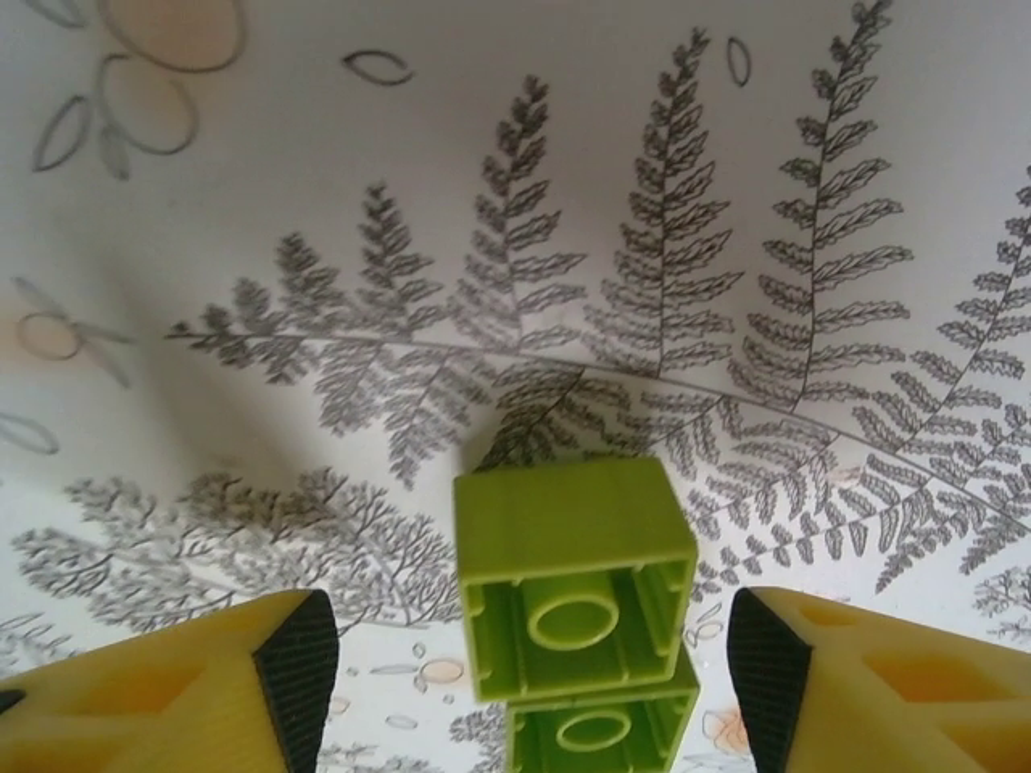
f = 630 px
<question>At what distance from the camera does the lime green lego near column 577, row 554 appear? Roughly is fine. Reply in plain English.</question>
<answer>From the lens, the lime green lego near column 577, row 554 is about 8 cm away.</answer>
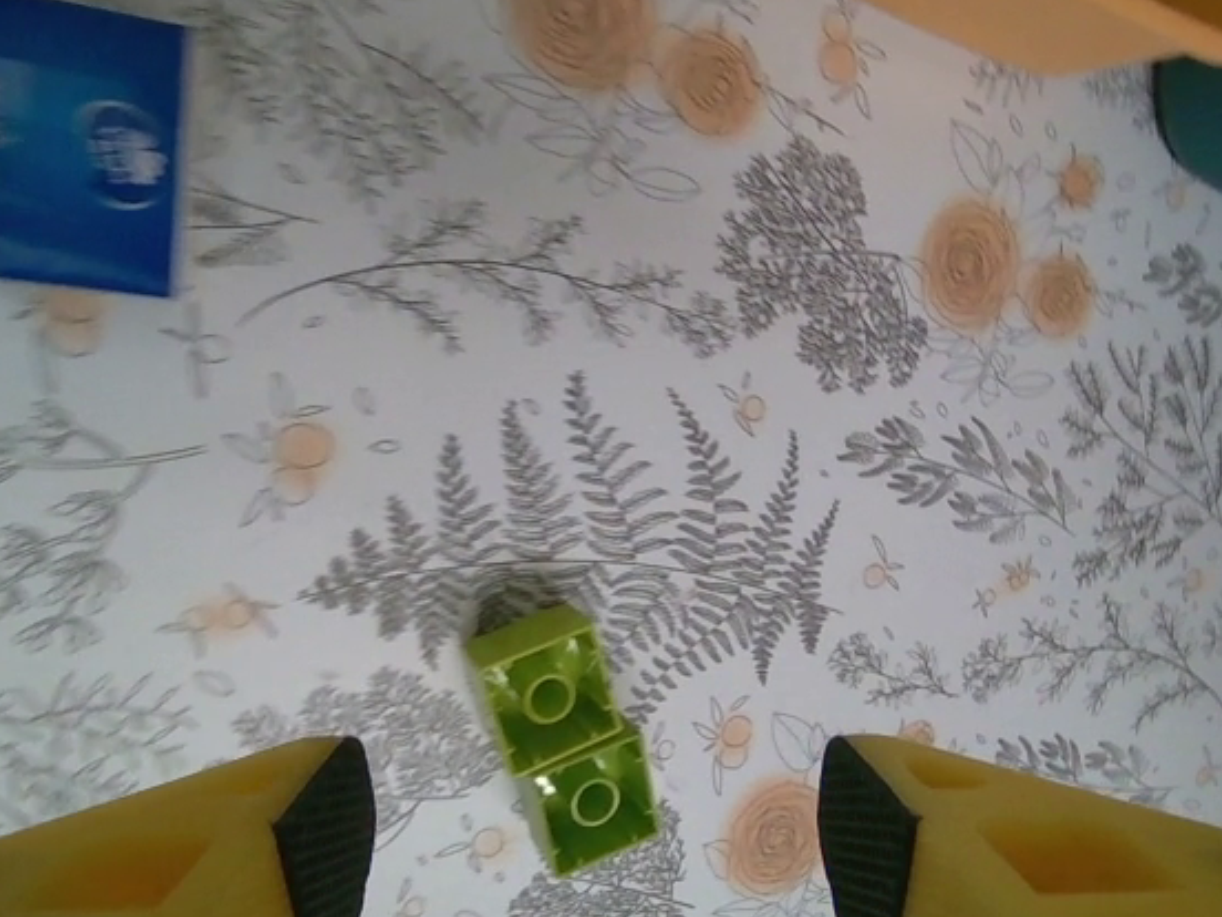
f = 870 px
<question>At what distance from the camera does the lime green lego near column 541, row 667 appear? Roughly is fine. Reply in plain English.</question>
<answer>From the lens, the lime green lego near column 541, row 667 is about 22 cm away.</answer>
